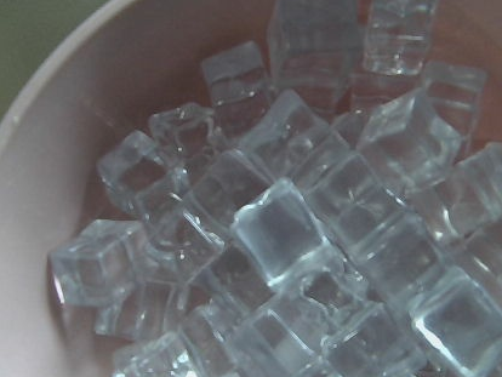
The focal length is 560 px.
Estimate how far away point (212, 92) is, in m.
0.18
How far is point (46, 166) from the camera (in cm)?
15.5
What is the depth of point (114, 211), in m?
0.19
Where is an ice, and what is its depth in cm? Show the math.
Location: (398, 33)
Opposite edges: (366, 26), (431, 36)
Size in the image = sqrt((431 - 366)**2 + (36 - 26)**2) = 66 px
Physical size ~ 1.9 cm
Distance from the camera = focal length * physical size / size in the image = 560 * 1.9 / 66 = 16.1 cm
